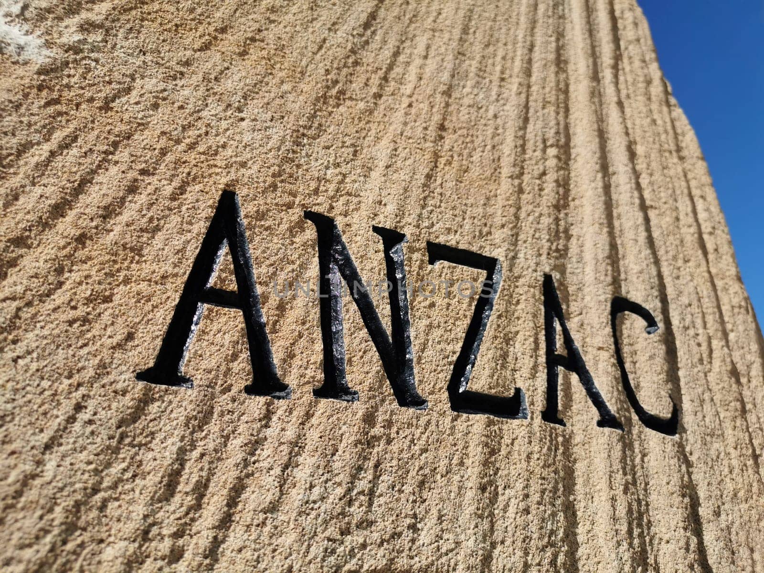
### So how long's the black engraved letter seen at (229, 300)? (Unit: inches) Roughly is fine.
4 inches

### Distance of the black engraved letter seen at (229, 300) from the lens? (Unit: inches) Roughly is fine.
11 inches

